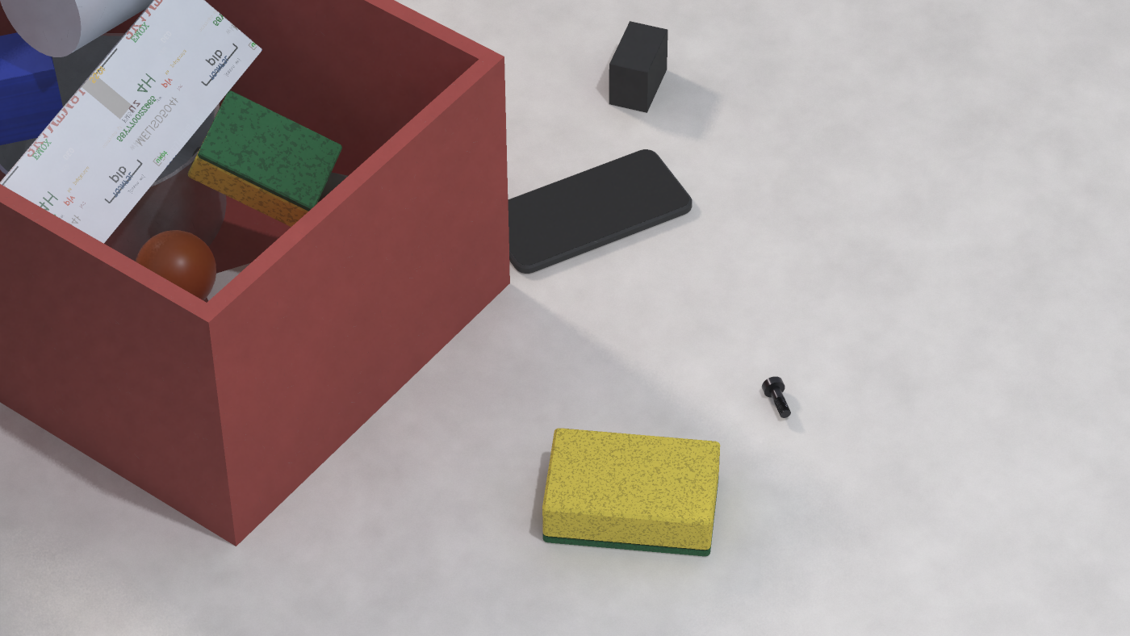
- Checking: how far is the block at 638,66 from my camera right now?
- Around 248 centimetres.
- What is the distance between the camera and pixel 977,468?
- Close to 227 centimetres.
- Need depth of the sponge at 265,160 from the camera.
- It's 226 centimetres away.
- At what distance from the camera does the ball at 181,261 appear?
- Close to 230 centimetres.
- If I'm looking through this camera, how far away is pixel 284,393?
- Approximately 219 centimetres.
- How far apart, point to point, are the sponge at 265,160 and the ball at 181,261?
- approx 10 centimetres
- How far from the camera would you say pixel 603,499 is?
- Approximately 221 centimetres.
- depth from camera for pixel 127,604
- 220 centimetres.
